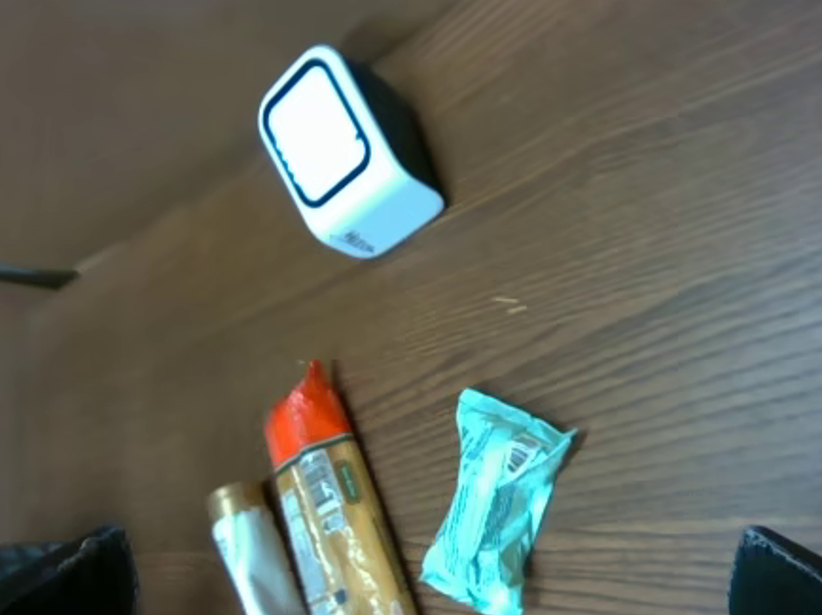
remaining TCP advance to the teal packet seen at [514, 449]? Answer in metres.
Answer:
0.22
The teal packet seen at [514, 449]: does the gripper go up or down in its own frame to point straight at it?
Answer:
down
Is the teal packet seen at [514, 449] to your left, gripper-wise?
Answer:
nope
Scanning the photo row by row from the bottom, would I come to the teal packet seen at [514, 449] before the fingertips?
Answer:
nope
